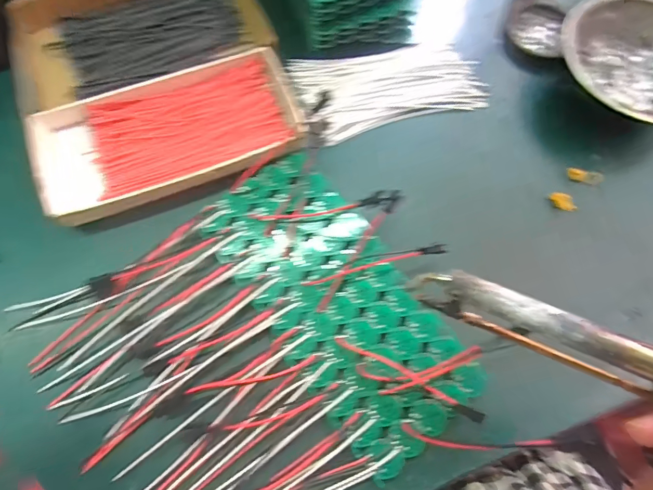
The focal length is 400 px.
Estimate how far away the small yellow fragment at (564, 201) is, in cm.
30.9
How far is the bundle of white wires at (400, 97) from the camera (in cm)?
34.1
